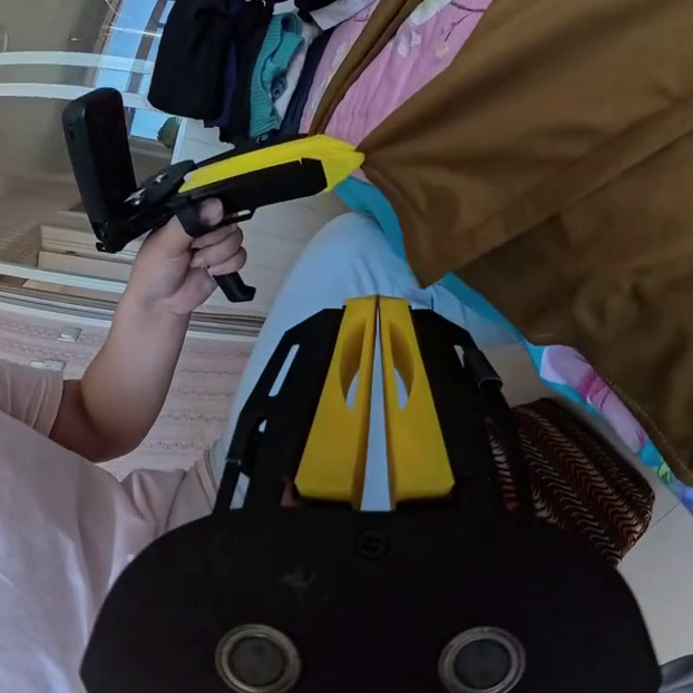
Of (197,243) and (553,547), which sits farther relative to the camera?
(197,243)

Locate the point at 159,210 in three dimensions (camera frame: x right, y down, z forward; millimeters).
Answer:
(-118, -80, 164)

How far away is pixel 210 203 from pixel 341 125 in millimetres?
246

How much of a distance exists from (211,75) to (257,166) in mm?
481

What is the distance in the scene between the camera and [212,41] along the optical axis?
346 millimetres

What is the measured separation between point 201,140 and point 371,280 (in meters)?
1.08

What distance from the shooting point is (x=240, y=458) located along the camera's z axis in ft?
0.23

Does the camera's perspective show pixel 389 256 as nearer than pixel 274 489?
No

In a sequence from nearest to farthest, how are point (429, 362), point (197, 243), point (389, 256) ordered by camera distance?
point (429, 362) → point (197, 243) → point (389, 256)

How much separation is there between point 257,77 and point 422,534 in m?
0.64

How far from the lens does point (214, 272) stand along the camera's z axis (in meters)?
0.22

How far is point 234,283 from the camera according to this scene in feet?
0.80

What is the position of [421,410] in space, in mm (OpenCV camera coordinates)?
(19, 16, 77)

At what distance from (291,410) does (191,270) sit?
7.28 inches

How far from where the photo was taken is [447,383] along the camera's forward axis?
0.08 meters

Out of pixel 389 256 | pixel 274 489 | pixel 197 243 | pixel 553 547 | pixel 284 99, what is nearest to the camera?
pixel 553 547

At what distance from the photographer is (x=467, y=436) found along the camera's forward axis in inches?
2.76

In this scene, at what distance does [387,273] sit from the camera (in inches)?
11.27

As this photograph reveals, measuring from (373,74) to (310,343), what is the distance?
0.32m

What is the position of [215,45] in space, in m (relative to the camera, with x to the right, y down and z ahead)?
(-0.242, -0.502, 0.352)

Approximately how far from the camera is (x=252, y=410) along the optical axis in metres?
0.08

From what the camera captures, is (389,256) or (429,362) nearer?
(429,362)

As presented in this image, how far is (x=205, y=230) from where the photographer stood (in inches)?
6.96
